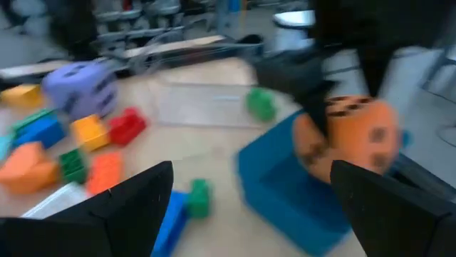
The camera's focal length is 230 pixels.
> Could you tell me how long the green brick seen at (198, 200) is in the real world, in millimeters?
43 millimeters
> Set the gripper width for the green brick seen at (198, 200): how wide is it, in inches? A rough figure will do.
1 inch
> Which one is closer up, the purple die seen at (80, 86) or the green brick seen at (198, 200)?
The green brick
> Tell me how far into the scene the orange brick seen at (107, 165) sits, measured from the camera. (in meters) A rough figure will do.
0.30 meters
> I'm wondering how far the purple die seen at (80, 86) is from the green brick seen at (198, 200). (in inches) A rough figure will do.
11 inches
